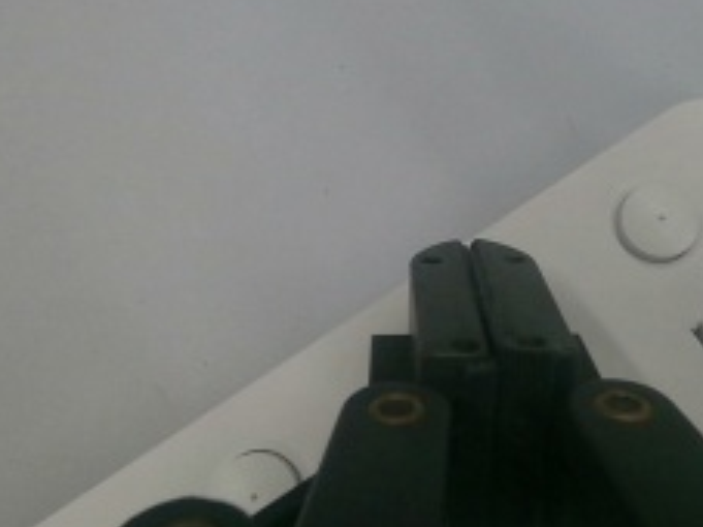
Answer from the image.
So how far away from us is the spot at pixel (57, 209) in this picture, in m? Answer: Roughly 0.166 m.
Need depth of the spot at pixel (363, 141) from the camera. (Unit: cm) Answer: Its depth is about 16.2 cm.
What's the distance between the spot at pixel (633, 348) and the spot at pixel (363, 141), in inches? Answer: Straight line: 3.2 in.
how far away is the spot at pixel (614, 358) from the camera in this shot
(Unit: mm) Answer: Roughly 112 mm from the viewpoint.
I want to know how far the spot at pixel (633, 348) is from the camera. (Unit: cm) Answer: The depth is 11.2 cm.
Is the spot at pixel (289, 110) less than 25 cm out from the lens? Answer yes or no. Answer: Yes.
